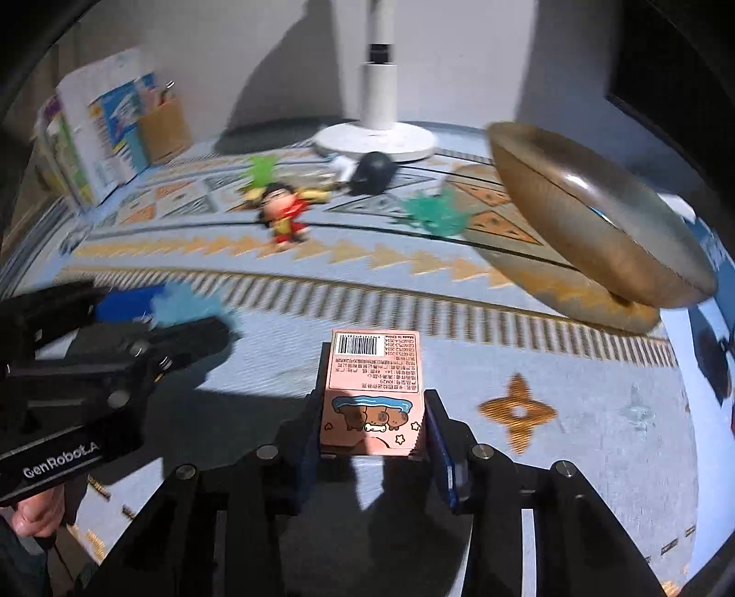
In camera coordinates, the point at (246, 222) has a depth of 21 centimetres.
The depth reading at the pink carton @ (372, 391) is 11 centimetres.
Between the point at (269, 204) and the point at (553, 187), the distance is 19 centimetres.
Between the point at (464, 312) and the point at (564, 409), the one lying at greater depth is the point at (464, 312).
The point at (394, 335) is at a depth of 12 centimetres.
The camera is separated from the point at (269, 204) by 19 centimetres.
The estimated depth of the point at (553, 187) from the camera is 12 centimetres.
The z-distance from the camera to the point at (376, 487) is 10 centimetres.
